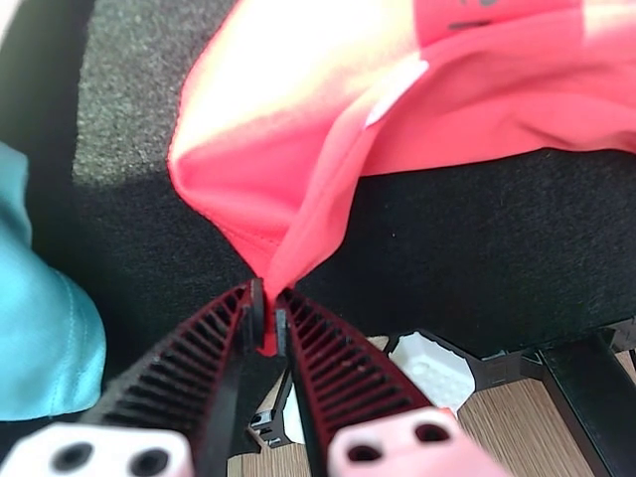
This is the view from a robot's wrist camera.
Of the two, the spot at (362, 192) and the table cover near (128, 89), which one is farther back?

The spot at (362, 192).

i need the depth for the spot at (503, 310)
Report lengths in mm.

About 219 millimetres.

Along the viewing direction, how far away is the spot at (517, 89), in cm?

About 14.0 centimetres.

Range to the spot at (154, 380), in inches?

About 3.6 inches.

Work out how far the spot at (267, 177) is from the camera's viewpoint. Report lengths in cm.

About 14.4 centimetres.

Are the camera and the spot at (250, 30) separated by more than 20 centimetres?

No.

